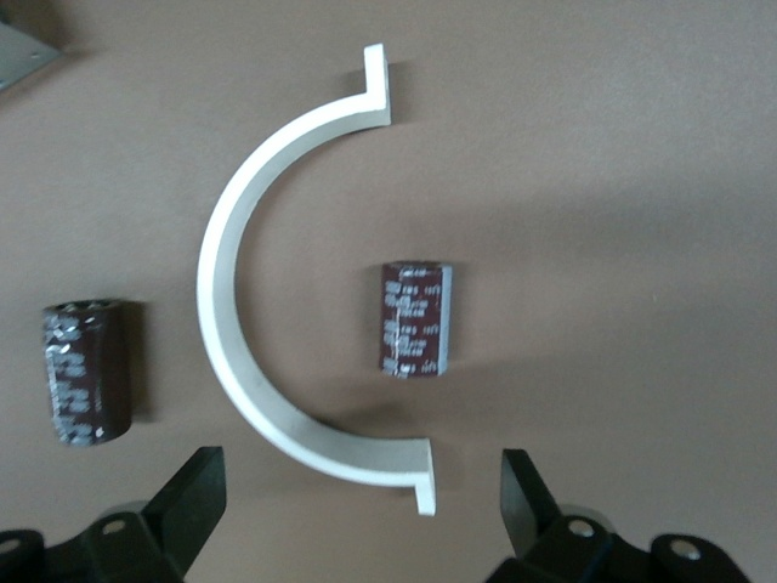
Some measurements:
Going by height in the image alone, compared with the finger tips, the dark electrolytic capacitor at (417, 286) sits higher.
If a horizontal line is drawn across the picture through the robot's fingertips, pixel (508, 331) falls above it.
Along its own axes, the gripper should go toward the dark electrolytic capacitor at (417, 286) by 0.020 m to the right and 0.064 m up.
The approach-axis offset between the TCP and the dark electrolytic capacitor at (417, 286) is 0.030 m.
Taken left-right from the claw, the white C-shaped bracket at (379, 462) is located 0.004 m to the right.
